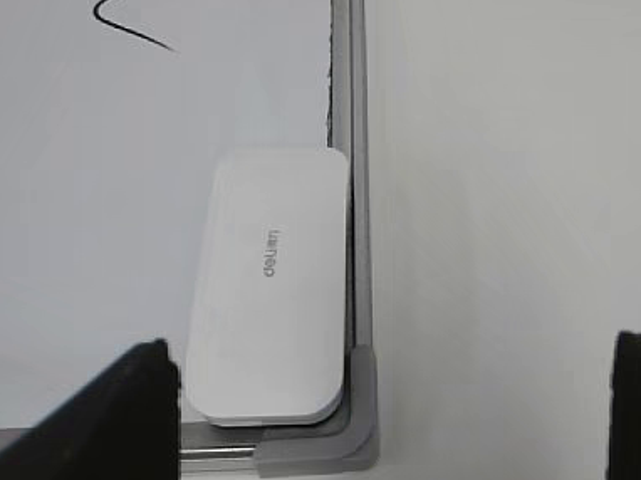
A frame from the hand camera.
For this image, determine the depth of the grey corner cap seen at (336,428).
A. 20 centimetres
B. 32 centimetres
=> B. 32 centimetres
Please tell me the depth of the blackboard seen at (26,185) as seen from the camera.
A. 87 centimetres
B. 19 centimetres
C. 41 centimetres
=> C. 41 centimetres
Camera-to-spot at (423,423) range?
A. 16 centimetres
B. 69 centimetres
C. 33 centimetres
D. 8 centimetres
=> C. 33 centimetres
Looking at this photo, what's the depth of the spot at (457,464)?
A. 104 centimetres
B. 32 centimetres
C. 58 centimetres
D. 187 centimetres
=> B. 32 centimetres
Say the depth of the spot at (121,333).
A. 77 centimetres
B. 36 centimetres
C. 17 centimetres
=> B. 36 centimetres
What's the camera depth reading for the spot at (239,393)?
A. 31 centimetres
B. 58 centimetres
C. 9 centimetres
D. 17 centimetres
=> A. 31 centimetres
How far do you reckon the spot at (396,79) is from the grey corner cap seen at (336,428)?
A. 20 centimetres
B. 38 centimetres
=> A. 20 centimetres
